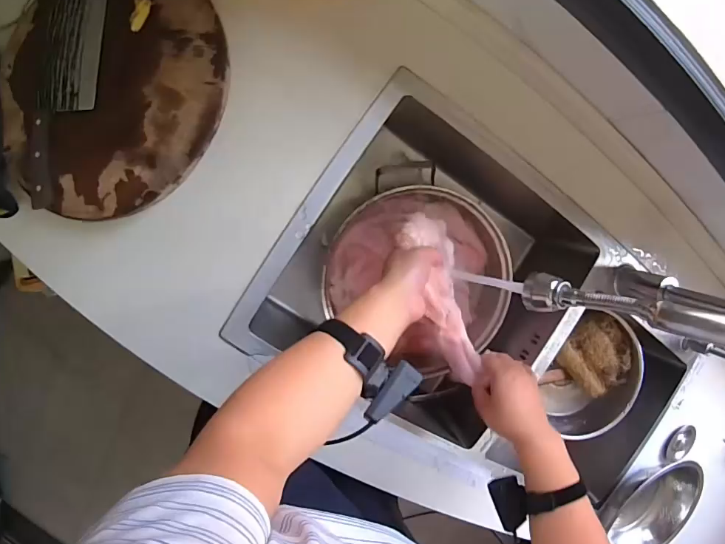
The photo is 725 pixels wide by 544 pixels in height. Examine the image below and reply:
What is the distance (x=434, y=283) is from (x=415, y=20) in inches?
12.57

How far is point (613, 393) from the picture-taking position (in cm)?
73.1

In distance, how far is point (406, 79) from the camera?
524mm

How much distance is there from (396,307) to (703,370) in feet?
2.16

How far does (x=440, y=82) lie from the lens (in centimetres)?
51.8

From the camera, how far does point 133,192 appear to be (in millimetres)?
469

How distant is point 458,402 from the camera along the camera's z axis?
74.2 cm

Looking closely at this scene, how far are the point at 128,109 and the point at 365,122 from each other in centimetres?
28.7

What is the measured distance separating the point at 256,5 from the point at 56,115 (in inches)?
11.04

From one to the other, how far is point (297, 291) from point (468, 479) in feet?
1.33

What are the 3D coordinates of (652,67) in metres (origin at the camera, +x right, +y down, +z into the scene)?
(0.303, -0.210, 0.371)

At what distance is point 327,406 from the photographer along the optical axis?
40.7 cm

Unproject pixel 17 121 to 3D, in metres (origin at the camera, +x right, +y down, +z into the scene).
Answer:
(-0.438, -0.172, 0.425)

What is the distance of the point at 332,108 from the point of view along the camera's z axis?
51.8 centimetres

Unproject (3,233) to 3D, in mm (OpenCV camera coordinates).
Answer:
(-505, -38, 488)

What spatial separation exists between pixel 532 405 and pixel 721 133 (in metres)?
0.39

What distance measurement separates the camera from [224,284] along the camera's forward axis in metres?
0.54

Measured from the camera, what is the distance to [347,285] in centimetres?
74.4
